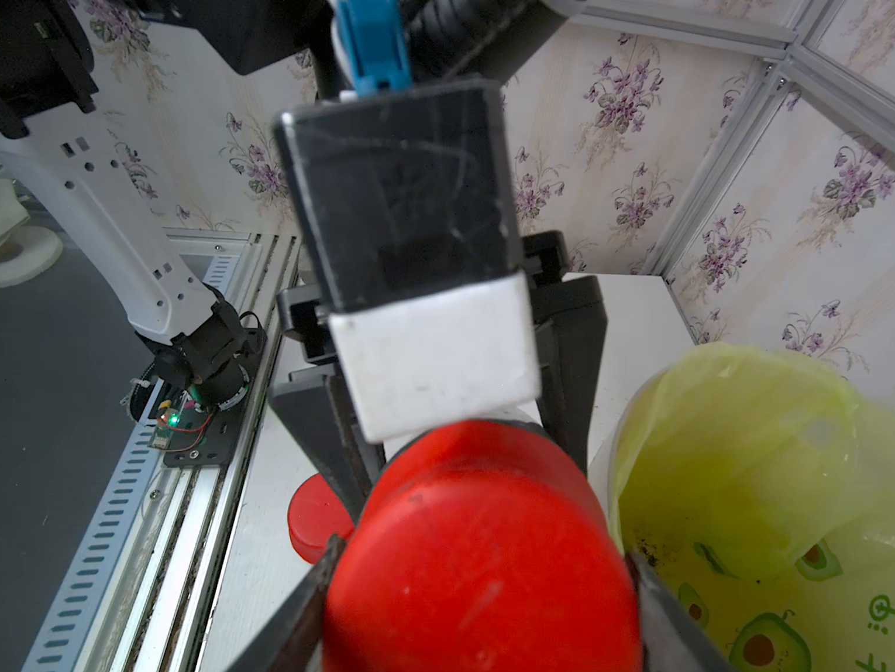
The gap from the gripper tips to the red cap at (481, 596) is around 3.0 cm.
